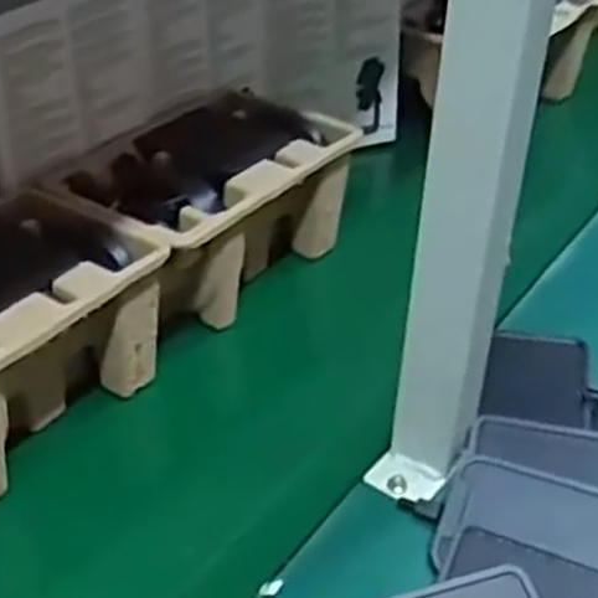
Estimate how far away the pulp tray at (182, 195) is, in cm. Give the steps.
Edge pixels: (161, 282), (361, 130)
Real span ≈ 19.9 cm
Apparent span = √((361 − 161)² + (282 − 130)²) = 251 px
Focal length ≈ 920 px
Distance = focal length × real span / apparent span = 920 × 19.9 / 251 = 72.9 cm
